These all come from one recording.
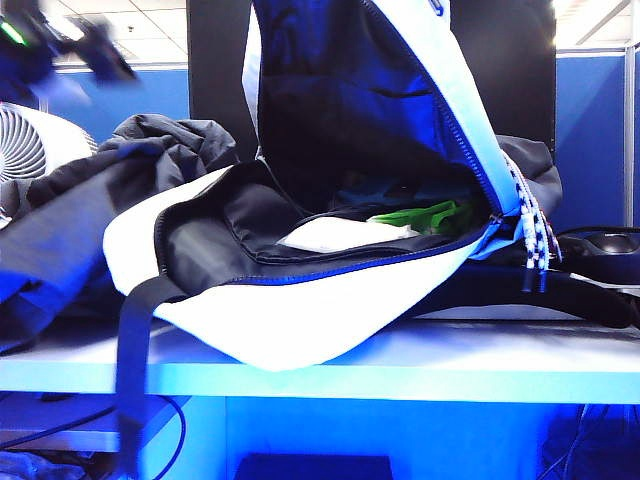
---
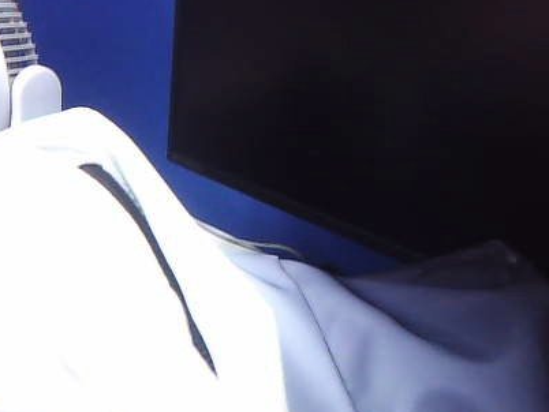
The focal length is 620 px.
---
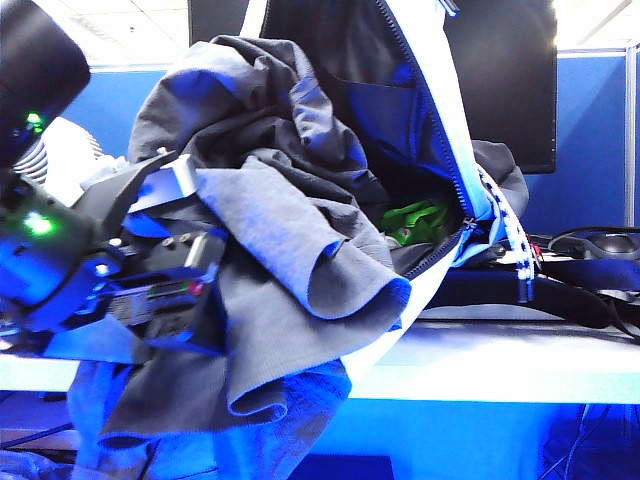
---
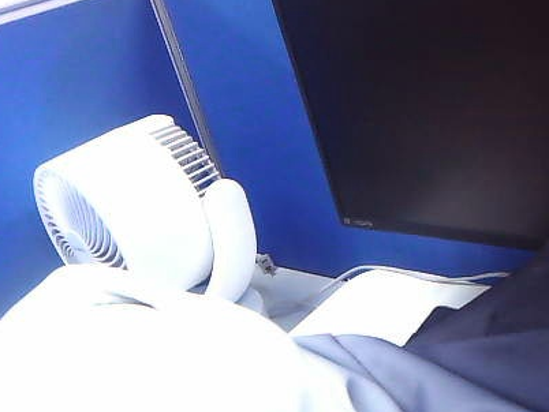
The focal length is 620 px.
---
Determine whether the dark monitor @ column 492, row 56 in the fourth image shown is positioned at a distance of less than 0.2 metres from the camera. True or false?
false
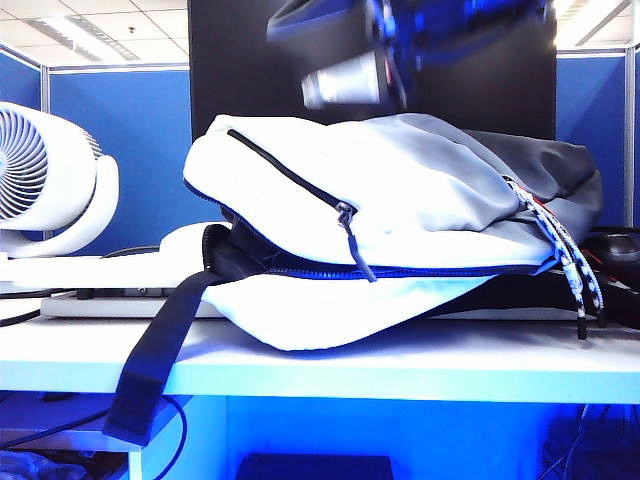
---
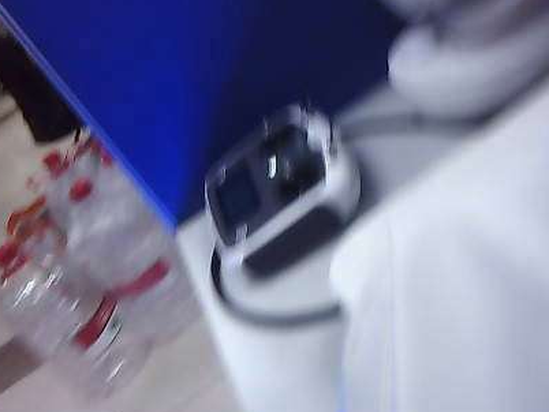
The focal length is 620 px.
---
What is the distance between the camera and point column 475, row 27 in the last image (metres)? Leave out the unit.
0.589
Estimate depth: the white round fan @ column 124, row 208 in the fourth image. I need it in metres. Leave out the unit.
0.641
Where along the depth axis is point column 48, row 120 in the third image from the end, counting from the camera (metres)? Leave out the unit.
0.865
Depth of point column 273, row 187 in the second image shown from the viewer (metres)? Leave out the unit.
0.538
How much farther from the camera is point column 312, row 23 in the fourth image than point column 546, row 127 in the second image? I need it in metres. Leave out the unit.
0.086
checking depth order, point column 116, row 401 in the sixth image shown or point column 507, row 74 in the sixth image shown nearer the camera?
point column 507, row 74 in the sixth image shown
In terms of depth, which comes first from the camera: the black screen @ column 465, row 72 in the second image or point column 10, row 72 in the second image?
black screen @ column 465, row 72 in the second image
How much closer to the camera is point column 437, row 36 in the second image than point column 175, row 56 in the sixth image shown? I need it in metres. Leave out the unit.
0.248
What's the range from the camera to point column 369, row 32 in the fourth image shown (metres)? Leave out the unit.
0.455
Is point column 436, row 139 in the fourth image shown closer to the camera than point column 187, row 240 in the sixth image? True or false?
true
